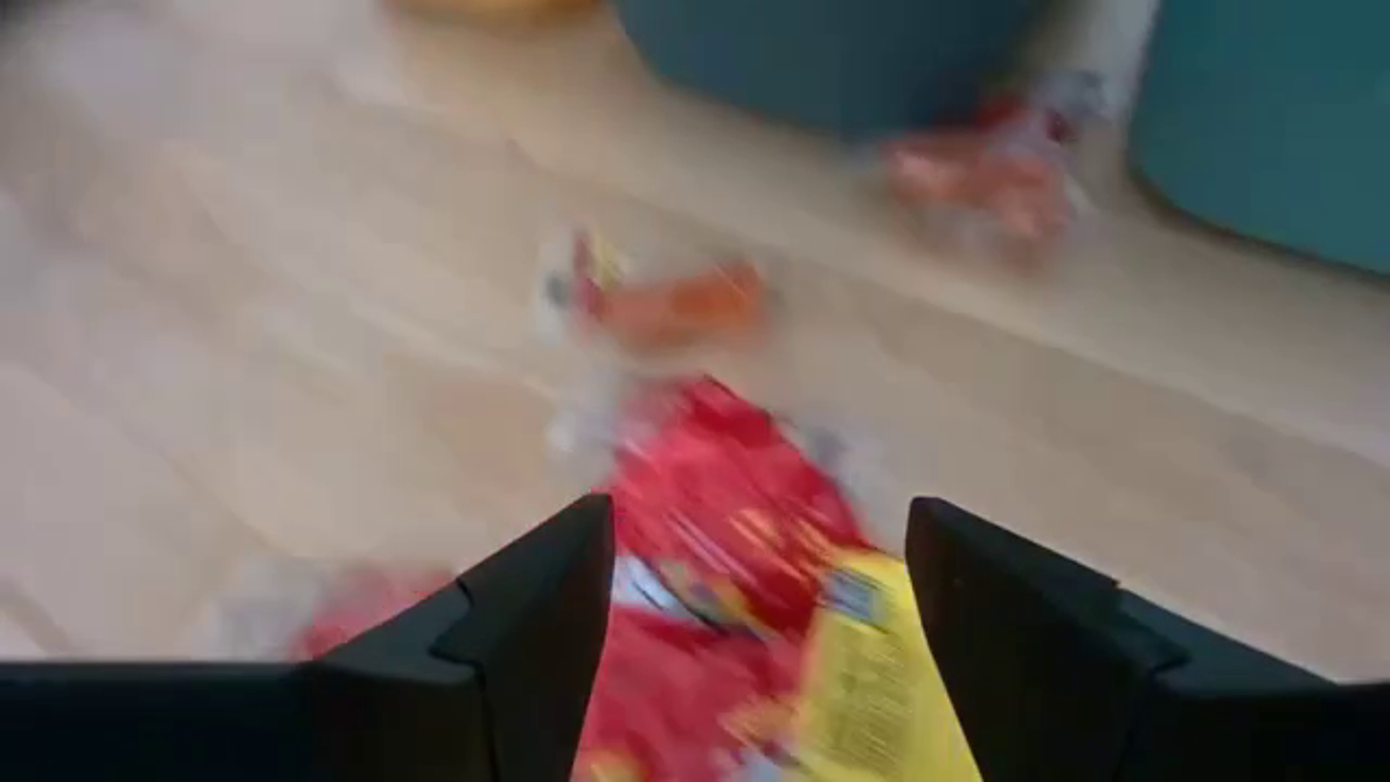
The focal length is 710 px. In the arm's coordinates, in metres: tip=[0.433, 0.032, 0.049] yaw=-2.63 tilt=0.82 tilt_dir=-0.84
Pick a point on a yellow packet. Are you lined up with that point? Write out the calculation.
Yellow packet: at (867, 685)
Where the gripper would land if lowered straight down: (790, 564)
Gap right in the image: about 0.012 m
Gap up in the image: about -0.023 m
Image right, in the arm's axes = (cos(yaw), sin(yaw)) = (cos(-2.63), sin(-2.63)) = (-0.872, -0.490)
Image up, in the arm's axes = (-sin(yaw), cos(yaw)) = (0.490, -0.872)
Move = gap right * image right + gap up * image up = 0.012 * (-0.872, -0.490) + (-0.023) * (0.490, -0.872) = (-0.022, 0.014) m
Target = tip + move = (0.433, 0.032) + (-0.022, 0.014) = (0.411, 0.046) m
Length of the move = sqrt((-0.022)^2 + 0.014^2) = 0.026 m
Lined up (within 0.02 m)? 0.026 >= 0.02, so no
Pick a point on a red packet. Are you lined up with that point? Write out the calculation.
Red packet: at (717, 541)
Where the gripper would land if lowered straight down: (790, 564)
Gap right in the image: about -0.015 m
Gap up in the image: about 0.006 m
Image right, in the arm's axes = (cos(yaw), sin(yaw)) = (cos(-2.63), sin(-2.63)) = (-0.872, -0.490)
Image up, in the arm's axes = (-sin(yaw), cos(yaw)) = (0.490, -0.872)
Move = gap right * image right + gap up * image up = -0.015 * (-0.872, -0.490) + 0.006 * (0.490, -0.872) = (0.016, 0.002) m
Target = tip + move = (0.433, 0.032) + (0.016, 0.002) = (0.449, 0.034) m
Length of the move = sqrt(0.016^2 + 0.002^2) = 0.016 m
Lined up (within 0.02 m)? 0.016 < 0.02, so yes
